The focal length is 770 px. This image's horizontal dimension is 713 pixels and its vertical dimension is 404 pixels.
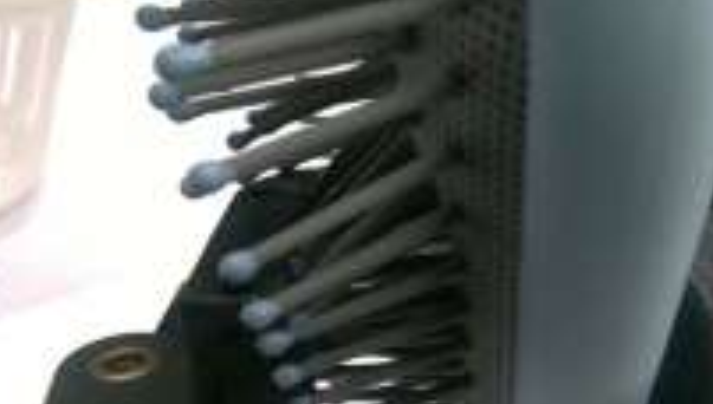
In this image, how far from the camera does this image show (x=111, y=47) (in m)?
0.453

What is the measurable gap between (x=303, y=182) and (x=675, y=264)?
47mm

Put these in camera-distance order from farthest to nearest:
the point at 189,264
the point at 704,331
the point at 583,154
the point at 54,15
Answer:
the point at 189,264, the point at 54,15, the point at 704,331, the point at 583,154

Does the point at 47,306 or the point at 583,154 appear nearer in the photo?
the point at 583,154

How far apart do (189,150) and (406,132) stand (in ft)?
1.057

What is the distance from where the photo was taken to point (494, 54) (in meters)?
0.064

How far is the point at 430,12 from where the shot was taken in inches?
2.75

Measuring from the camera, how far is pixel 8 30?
0.838 ft

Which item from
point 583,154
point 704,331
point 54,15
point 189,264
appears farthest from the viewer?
point 189,264

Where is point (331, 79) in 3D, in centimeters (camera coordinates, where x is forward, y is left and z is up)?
(8.2, 0.2, 1.2)

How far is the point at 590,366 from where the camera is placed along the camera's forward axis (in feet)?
0.243

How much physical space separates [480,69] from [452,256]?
2.2cm

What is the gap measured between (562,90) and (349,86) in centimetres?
2.8

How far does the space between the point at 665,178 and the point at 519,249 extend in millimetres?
14

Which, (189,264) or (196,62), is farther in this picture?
(189,264)

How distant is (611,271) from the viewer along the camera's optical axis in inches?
2.64

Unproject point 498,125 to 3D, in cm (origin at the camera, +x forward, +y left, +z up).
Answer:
(6.7, -1.2, 0.6)

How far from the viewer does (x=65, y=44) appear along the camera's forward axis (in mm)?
287

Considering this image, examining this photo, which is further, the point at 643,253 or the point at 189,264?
the point at 189,264

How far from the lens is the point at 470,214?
0.075 meters

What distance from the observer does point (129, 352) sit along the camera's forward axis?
0.081 meters

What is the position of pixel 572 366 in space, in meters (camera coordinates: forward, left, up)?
(0.074, -0.022, -0.016)
